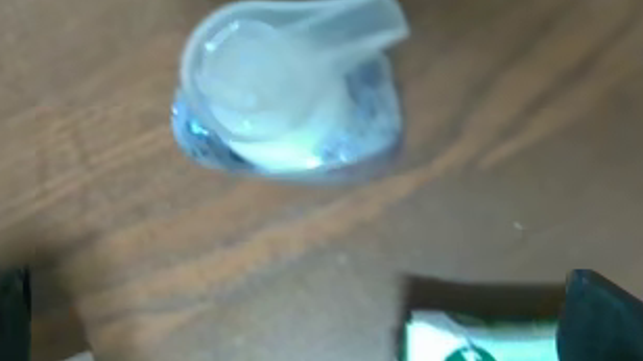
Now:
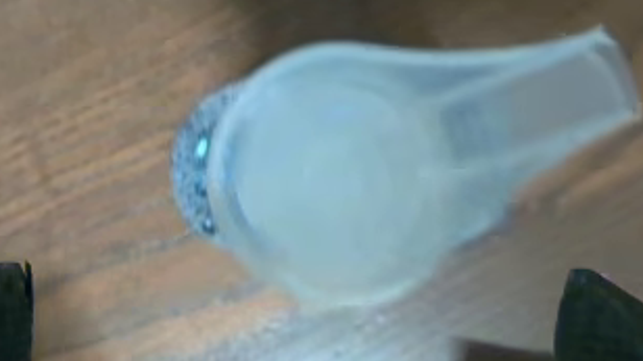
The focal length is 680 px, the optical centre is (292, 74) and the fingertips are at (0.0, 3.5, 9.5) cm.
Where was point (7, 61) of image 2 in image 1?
[55, 69]
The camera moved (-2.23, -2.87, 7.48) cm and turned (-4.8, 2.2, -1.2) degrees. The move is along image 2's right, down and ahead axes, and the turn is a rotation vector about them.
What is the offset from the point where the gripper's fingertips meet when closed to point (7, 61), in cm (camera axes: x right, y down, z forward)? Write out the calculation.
In image 1: (55, 69)
Lens distortion: small
With the camera's turn undone = (55, 69) rotated by (4.8, -2.2, 1.2) degrees = (25, 6)
Parallax in y = 6 − 61 = -55 px
Pixels from centre = 6 − 74 = -68 px
Depth = (focal length × move down − pixels from centre × move ahead) / parallax = (680 × (-2.87) − (-68) × 7.48) / (-55) = (-1951.6 − (-508.64)) / (-55) = -1442.96 / (-55) = 26.2 cm
Right of the camera = (x − centre x) × depth / focal length = (7 − 292) × 26.2 / 680 = -11.0 cm
Down from the camera = (y − centre y) × depth / focal length = (61 − 74) × 26.2 / 680 = -0.5 cm
Offset = (right, down, depth) − fingertips = (-11.0, -0.5, 26.2) − (0.0, 3.5, 9.5) = (-11.0, -4.0, 16.7) cm
Would closing now pinch that exact spot? no
